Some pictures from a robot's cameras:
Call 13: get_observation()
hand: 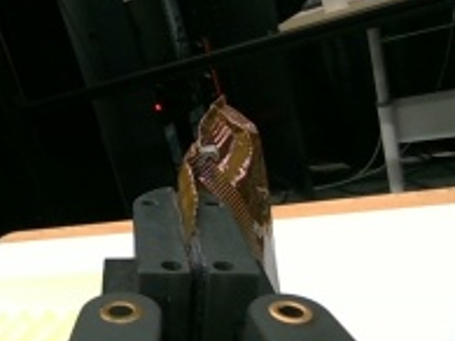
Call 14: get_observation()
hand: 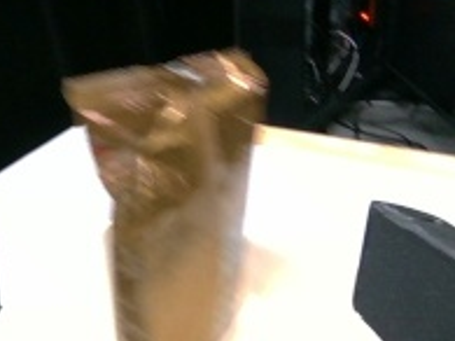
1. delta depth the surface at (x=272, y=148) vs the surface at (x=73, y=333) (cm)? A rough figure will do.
Approx. 20cm.
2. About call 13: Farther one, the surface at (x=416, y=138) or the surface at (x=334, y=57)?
The surface at (x=334, y=57).
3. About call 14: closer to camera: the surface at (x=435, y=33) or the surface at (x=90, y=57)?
The surface at (x=90, y=57).
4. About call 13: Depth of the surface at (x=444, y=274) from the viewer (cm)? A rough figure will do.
Approx. 40cm.
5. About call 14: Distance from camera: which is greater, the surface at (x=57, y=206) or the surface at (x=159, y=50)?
The surface at (x=159, y=50).
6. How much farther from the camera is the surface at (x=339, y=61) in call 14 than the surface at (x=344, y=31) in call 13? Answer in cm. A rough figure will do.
82cm.
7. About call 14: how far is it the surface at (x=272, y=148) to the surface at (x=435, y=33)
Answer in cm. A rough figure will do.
Approx. 140cm.
